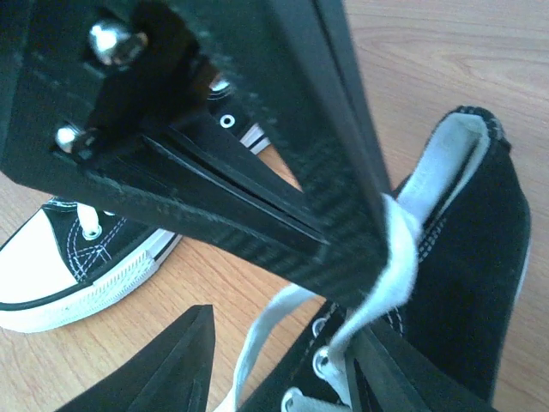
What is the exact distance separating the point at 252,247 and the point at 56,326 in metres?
0.177

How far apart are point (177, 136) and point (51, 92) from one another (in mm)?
31

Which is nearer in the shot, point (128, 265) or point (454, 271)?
point (454, 271)

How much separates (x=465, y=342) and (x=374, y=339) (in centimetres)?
7.0

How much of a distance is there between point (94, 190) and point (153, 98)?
0.84 inches

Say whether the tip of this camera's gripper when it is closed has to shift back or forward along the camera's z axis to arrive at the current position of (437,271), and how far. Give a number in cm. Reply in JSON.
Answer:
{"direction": "forward", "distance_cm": 3.8}

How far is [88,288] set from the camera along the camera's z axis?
0.177 metres

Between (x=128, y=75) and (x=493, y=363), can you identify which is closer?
(x=128, y=75)

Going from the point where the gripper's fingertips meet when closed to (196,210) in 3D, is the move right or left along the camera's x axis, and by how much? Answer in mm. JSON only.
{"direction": "left", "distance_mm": 16}

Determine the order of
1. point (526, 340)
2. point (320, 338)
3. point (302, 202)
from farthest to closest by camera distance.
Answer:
1. point (526, 340)
2. point (320, 338)
3. point (302, 202)

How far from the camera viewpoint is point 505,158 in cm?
13.0

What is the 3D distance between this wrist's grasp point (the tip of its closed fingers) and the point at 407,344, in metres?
0.038

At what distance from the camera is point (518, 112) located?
201 millimetres

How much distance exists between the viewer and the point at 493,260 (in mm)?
132

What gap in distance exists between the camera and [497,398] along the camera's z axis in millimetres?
135

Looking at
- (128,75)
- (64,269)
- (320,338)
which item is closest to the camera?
(128,75)

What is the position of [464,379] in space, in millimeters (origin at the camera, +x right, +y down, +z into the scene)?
(65, 60, 113)

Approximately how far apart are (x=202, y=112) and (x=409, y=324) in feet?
0.340

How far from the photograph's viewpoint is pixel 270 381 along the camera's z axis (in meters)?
0.126

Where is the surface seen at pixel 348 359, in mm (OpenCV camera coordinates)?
(20, 41, 89)

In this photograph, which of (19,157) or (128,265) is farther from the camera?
(128,265)

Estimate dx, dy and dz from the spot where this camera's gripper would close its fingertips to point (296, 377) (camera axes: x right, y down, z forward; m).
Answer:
(0.006, 0.024, 0.016)

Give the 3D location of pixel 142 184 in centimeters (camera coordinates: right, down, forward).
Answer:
(-2.6, -0.4, 6.5)

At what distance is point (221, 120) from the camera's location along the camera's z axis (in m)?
0.205

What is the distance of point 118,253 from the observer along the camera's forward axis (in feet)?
0.593

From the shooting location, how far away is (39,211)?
0.203 m

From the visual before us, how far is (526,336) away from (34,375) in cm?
25.1
